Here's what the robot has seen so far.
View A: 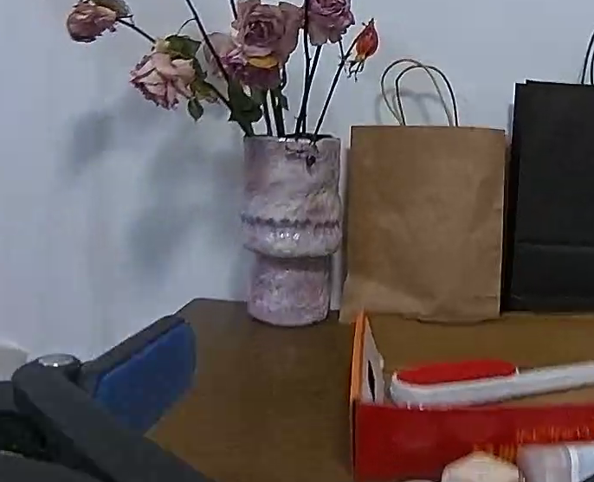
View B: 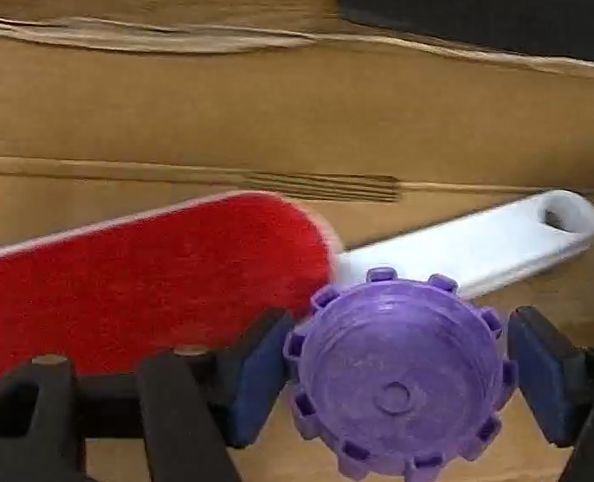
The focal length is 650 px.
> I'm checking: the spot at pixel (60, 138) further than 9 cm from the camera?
yep
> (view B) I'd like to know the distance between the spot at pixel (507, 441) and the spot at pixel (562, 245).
7.4 cm
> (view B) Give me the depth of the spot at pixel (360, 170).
23.9 cm
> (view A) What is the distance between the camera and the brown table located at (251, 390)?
64.0 cm
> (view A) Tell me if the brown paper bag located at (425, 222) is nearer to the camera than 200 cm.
yep
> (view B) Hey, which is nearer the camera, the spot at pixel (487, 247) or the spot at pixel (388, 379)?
the spot at pixel (388, 379)
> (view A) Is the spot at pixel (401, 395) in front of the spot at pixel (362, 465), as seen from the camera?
nope
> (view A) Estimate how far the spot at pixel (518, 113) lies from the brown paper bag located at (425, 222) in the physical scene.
18.2 cm
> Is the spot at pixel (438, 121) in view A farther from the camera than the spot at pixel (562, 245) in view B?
yep
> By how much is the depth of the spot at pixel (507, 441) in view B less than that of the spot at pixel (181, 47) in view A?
55.8 cm
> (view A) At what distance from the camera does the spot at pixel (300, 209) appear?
79.4 cm
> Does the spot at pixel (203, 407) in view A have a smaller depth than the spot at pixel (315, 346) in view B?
nope
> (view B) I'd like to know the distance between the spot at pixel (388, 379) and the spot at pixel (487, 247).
8.9 cm
